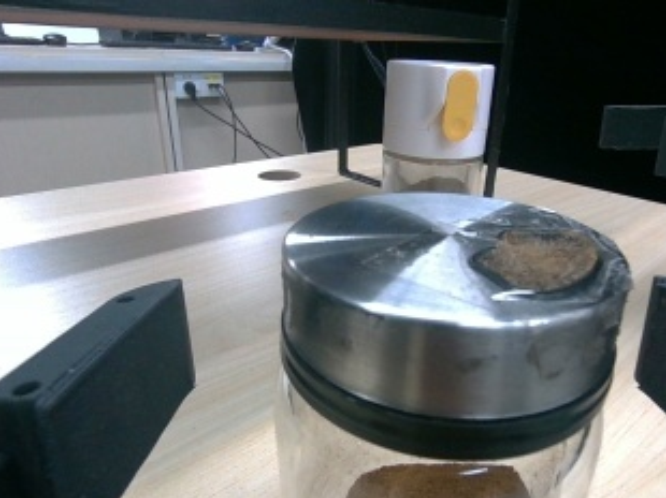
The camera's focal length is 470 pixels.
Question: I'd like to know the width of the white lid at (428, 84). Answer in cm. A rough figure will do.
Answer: 6 centimeters.

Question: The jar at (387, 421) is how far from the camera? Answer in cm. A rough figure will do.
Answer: 8 centimeters.

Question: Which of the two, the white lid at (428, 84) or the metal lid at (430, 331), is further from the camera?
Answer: The white lid.

